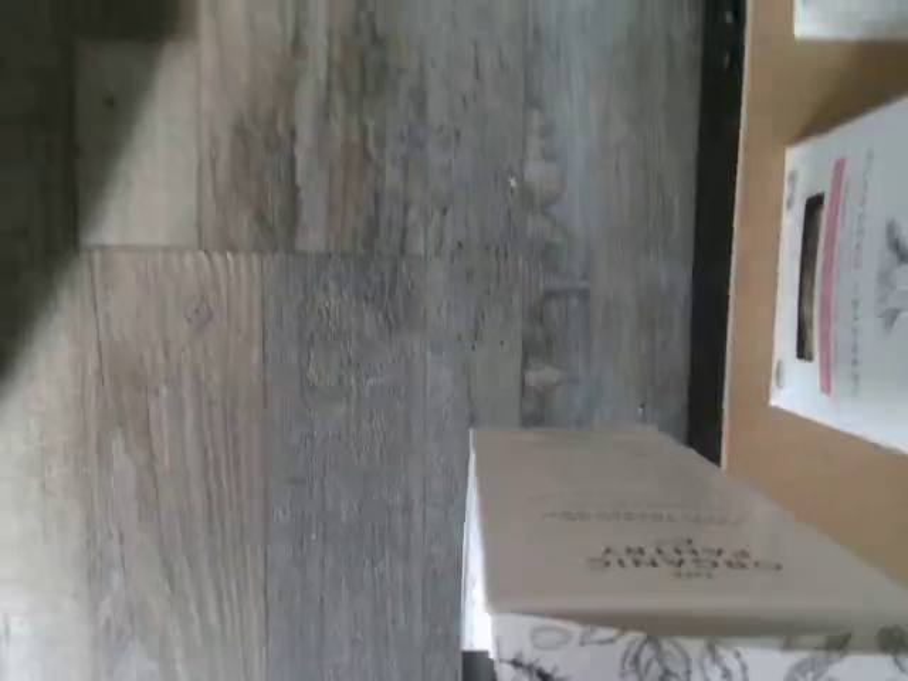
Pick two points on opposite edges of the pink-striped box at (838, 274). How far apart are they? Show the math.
Real size: about 12.1 cm
Edges: (838, 126), (838, 429)
Apparent size = 429 - 126 = 303 px
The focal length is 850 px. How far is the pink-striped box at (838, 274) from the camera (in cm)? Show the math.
Depth = focal length * real size / apparent size = 850 * 12.1 / 303 = 33.9 cm
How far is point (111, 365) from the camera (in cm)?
46.5
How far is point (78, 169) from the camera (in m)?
0.46
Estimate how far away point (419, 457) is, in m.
0.48
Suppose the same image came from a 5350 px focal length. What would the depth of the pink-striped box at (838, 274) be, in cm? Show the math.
Depth = focal length * real size / apparent size = 5350 * 12.1 / 303 = 213.6 cm
